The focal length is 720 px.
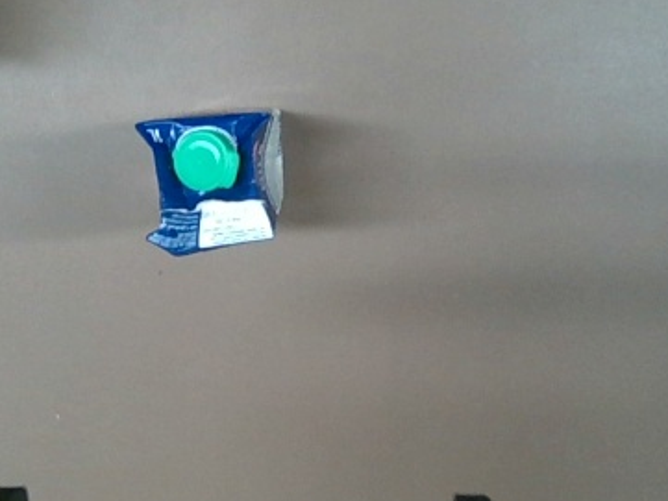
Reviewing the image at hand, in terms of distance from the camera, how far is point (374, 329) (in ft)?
1.950

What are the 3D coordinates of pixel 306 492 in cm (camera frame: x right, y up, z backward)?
(-2.5, -21.1, -61.9)

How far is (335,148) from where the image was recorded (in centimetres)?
56.3

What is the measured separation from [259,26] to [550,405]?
0.392m

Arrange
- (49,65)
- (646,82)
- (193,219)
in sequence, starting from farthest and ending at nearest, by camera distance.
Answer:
(646,82), (49,65), (193,219)

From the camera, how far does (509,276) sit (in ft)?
1.946

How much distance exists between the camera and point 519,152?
1.883 feet

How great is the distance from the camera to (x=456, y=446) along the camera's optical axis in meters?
0.619

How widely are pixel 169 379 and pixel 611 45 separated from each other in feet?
1.441

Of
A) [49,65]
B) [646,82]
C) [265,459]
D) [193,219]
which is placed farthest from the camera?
[265,459]

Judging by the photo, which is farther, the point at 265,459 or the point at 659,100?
the point at 265,459

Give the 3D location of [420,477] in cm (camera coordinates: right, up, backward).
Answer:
(7.4, -19.7, -62.3)

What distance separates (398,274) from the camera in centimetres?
58.7

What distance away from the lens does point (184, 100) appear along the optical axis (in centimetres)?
54.8

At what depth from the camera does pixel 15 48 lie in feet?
1.744

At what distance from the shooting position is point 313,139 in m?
0.561

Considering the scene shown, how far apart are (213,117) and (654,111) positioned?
37.4 cm

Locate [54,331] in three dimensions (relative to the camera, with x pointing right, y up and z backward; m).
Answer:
(-0.231, -0.067, -0.576)

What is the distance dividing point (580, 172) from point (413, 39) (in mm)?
169

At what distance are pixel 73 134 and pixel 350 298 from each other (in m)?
0.255

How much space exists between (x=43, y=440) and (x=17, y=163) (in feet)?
0.774

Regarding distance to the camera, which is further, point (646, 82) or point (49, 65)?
point (646, 82)
